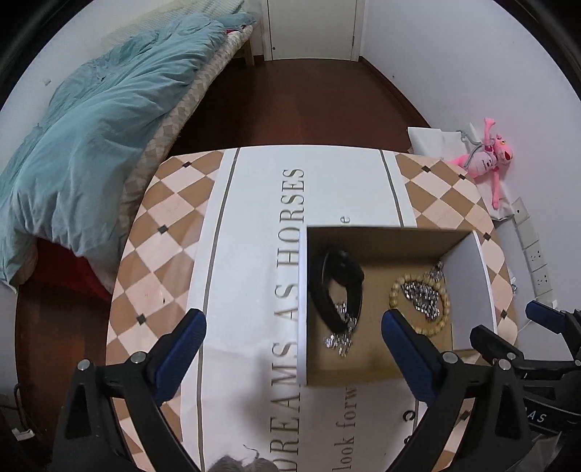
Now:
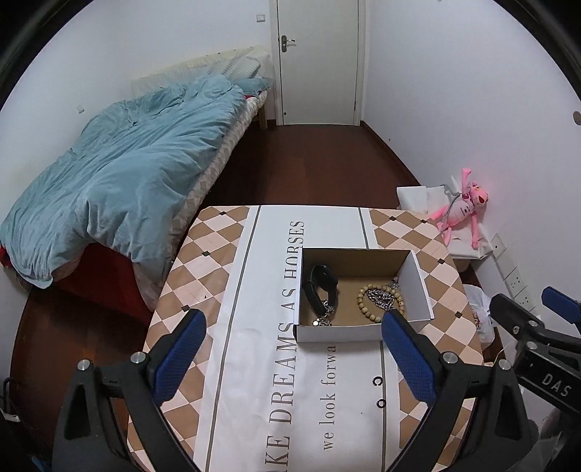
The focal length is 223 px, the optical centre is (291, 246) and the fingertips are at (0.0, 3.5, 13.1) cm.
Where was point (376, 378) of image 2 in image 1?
[408, 412]
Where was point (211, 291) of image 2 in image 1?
[172, 291]
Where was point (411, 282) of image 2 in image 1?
[467, 274]
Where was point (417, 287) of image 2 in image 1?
[477, 283]
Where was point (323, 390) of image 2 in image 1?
[339, 434]
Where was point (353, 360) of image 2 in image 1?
[379, 393]
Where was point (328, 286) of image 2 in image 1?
[347, 279]
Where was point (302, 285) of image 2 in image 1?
[309, 286]
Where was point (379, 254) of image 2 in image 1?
[425, 235]
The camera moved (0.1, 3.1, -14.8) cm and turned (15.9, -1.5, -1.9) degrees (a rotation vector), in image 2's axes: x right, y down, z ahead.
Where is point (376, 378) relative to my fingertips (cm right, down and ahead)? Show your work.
Same point in image 1: (408, 412)
Lens distortion: too large to triangulate
Estimated depth ≈ 25.1 cm
Right of the camera ≈ 11.7 cm
Down from the camera ≈ 18.0 cm
Offset = (right, down, depth) - fingertips = (11.7, 18.0, 25.1) - (0.0, 3.5, 13.1) = (11.7, 14.5, 12.0) cm
If I closed now, would that point be between the fingertips? no
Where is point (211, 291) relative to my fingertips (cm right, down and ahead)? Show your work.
Same point in image 1: (172, 291)
Lens distortion: noticeable, but triangulation still works here
Corrected for the turn = (172, 291) rotated by (-15.9, 1.5, 1.9) degrees = (165, 355)
Shift in y = 355 - 291 = 64 px
Pixels from centre = 355 - 246 = 109 px
Depth = (focal length * move down - pixels from centre * move ahead) / shift = (223 * 3.1 - 109 * (-14.8)) / 64 = (691.3 - (-1613.2)) / 64 = 2304.5 / 64 = 36.0 cm
Right of the camera ≈ -13.6 cm
Down from the camera ≈ 7.7 cm
Offset = (right, down, depth) - fingertips = (-13.6, 7.7, 36.0) - (0.0, 3.5, 13.1) = (-13.6, 4.2, 22.9) cm
If I closed now, would that point be between the fingertips? no
